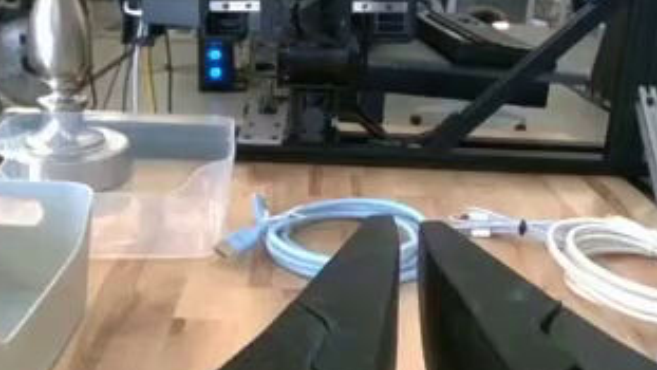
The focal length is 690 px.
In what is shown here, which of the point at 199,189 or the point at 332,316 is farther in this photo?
the point at 199,189

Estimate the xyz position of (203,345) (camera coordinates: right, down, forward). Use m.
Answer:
(-0.064, 0.082, 0.360)

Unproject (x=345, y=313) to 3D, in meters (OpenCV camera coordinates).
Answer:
(0.002, 0.014, 0.075)

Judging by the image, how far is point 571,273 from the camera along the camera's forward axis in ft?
1.47

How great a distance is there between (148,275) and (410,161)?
0.938 feet

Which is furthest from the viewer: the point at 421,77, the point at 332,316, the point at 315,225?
the point at 421,77

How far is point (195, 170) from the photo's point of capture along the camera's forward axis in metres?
0.57

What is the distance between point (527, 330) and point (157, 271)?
0.37 m

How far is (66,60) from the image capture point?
1.819ft

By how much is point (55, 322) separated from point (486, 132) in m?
0.46

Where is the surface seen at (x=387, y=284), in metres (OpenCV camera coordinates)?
(0.007, 0.012, 0.083)

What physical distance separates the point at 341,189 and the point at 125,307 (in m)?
0.22

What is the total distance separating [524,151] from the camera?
642 millimetres

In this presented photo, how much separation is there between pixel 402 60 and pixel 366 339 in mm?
719

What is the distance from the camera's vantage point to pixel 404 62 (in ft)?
2.50

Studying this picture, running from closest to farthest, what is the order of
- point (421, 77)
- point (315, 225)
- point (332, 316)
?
1. point (332, 316)
2. point (315, 225)
3. point (421, 77)

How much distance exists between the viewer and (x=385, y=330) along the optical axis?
72 millimetres

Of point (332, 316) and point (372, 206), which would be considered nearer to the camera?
point (332, 316)

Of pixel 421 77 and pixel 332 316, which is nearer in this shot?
pixel 332 316

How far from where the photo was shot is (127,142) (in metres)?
0.58

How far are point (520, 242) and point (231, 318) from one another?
214mm

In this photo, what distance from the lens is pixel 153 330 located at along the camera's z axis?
36.8 centimetres

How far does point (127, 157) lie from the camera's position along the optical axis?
552mm
